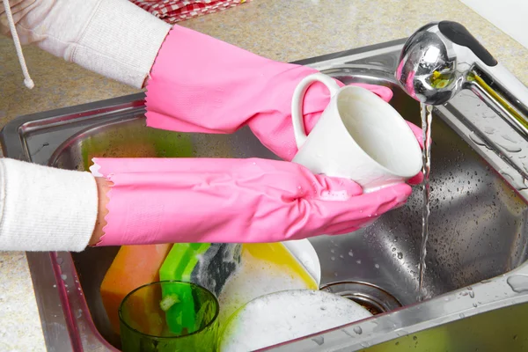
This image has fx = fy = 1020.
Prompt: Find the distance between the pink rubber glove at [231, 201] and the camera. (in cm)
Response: 80.6 cm

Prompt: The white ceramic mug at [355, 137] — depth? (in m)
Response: 0.885 m

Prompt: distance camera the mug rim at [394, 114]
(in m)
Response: 0.877 m

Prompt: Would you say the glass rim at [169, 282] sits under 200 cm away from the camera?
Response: yes

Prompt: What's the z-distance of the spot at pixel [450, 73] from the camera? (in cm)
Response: 78.3 cm

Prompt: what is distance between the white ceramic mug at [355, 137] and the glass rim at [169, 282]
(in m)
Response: 0.204 m

